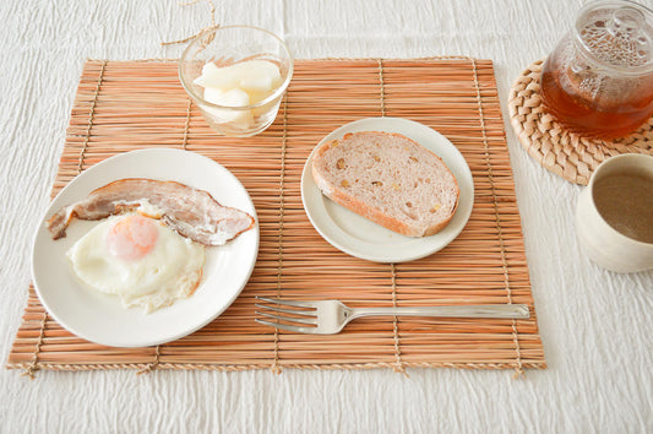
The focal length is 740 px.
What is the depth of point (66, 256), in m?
0.536
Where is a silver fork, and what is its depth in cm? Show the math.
Position in the image: (343, 314)
Edges: (255, 319), (527, 312)
Apparent size = √((527 - 255)² + (319 - 312)²) = 272 px
Real size ≈ 19.8 cm
Depth = focal length · real size / apparent size = 740 · 19.8 / 272 = 53.9 cm
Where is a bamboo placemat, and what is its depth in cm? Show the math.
Position in the image: (292, 234)
Edges: (53, 194), (523, 245)
Apparent size = √((523 - 53)² + (245 - 194)²) = 473 px
Real size ≈ 37.4 cm
Depth = focal length · real size / apparent size = 740 · 37.4 / 473 = 58.5 cm
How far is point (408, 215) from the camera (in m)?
0.564
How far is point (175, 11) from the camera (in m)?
0.722
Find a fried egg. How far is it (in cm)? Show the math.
Position in the image: (139, 261)
Edges: (70, 249), (201, 274)
Apparent size = √((201 - 70)² + (274 - 249)²) = 133 px
Real size ≈ 9.6 cm
Depth = focal length · real size / apparent size = 740 · 9.6 / 133 = 53.4 cm
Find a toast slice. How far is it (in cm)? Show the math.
Position in the image: (387, 182)
Edges: (315, 152), (455, 207)
Apparent size = √((455 - 315)² + (207 - 152)²) = 150 px
Real size ≈ 11.8 cm
Depth = focal length · real size / apparent size = 740 · 11.8 / 150 = 58.2 cm
